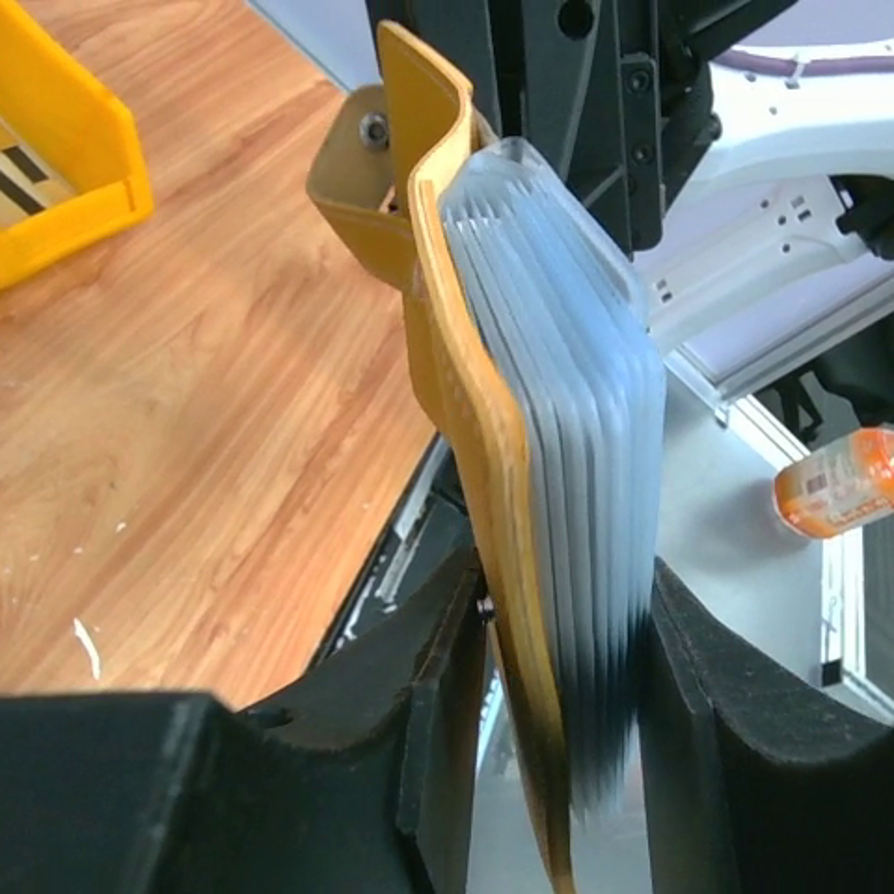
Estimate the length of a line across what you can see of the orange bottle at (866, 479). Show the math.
Physical size ≈ 9.9 cm
Opposite edges: (847, 437), (884, 517)
Size in the image = √((884 - 847)² + (517 - 437)²) = 88 px
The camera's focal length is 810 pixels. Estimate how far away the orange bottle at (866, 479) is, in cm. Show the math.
Depth = focal length · physical size / size in the image = 810 · 9.9 / 88 = 91.1 cm
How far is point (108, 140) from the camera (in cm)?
49.8
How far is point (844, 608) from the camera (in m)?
0.981
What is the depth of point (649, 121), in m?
0.211
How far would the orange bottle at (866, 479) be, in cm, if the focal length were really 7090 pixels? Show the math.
Depth = focal length · physical size / size in the image = 7090 · 9.9 / 88 = 797.6 cm
